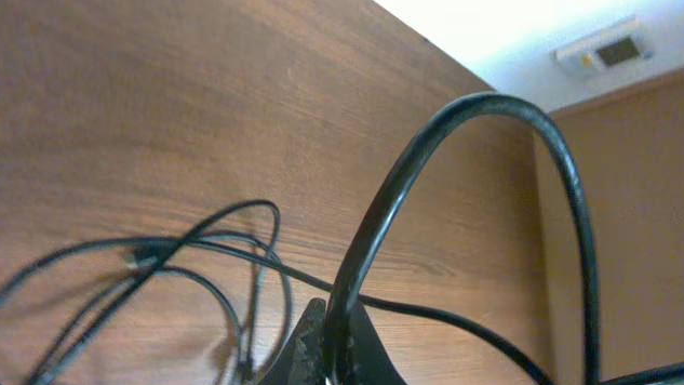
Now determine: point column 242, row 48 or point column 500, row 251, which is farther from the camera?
point column 500, row 251
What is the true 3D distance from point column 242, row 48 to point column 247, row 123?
~9.0cm
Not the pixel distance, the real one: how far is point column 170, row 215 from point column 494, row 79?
~70.7cm
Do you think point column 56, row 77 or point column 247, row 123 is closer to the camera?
point column 56, row 77
